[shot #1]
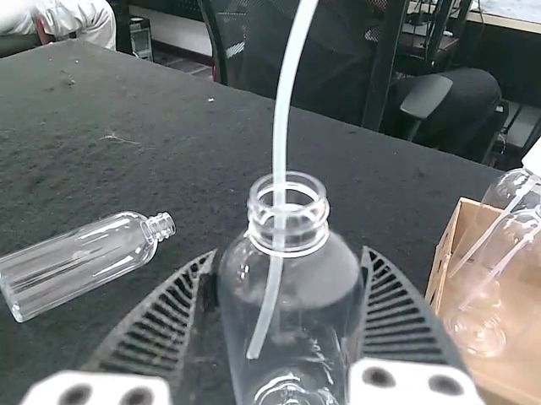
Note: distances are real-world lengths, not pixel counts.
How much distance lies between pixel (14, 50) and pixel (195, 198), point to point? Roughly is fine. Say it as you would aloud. One thousand three hundred thirteen millimetres
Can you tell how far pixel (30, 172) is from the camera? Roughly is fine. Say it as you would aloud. Three hundred sixty-four millimetres
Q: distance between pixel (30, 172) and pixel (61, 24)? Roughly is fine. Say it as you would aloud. One thousand one hundred seventy-eight millimetres
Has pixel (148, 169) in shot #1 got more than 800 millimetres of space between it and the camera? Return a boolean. False
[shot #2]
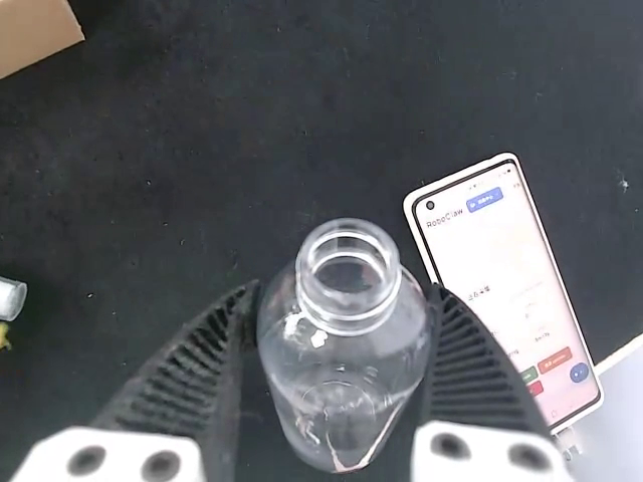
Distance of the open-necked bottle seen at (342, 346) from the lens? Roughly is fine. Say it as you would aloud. One hundred eight millimetres
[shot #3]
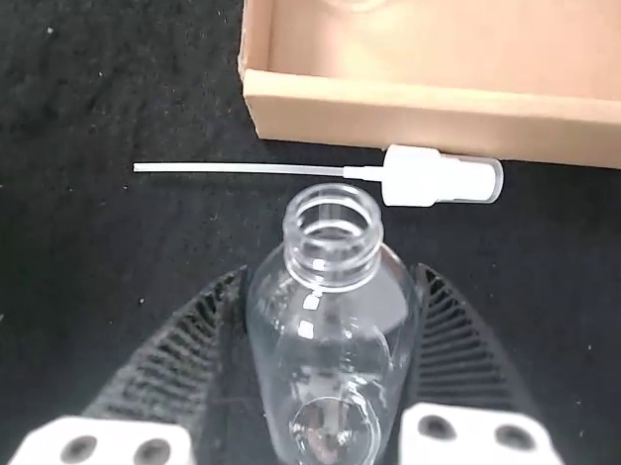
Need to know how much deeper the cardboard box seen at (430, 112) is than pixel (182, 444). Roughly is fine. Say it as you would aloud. Fifty-two millimetres
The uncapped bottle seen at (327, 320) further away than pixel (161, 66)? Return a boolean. False
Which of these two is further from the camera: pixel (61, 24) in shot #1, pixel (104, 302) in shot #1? Pixel (61, 24) in shot #1
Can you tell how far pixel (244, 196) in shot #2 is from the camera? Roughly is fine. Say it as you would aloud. Two hundred thirty-one millimetres
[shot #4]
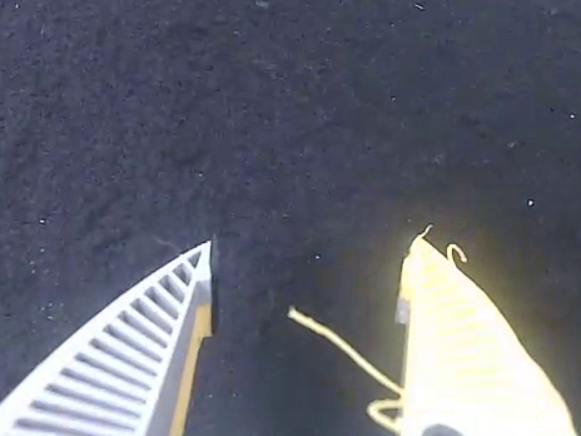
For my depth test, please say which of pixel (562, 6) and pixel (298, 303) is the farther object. Pixel (562, 6)
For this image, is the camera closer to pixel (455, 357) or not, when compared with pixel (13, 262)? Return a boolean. True
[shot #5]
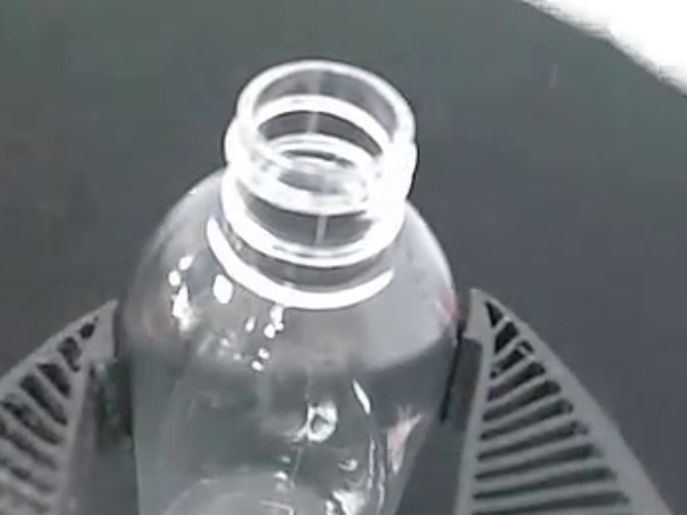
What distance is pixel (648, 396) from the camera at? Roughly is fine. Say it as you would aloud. Two hundred sixty millimetres
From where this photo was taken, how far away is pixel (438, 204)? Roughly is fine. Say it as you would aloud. Three hundred two millimetres
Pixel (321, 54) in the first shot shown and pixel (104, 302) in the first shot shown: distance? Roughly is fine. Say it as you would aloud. Six hundred seventy-seven millimetres
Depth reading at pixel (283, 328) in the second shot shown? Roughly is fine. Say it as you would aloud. One hundred twelve millimetres
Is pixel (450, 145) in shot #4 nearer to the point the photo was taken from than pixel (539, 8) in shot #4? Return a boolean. True
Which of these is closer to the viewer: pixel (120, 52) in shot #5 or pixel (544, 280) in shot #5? Pixel (544, 280) in shot #5
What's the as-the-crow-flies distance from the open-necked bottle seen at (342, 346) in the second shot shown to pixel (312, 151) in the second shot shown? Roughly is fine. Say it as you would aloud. One hundred forty-nine millimetres
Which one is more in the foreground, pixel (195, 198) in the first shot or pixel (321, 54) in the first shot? Pixel (195, 198) in the first shot
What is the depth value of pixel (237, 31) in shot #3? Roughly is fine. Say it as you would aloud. One hundred eighty-six millimetres
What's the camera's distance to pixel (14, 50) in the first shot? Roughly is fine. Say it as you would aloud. One thousand two hundred eighty-one millimetres
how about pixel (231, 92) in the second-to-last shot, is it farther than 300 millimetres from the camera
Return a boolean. False
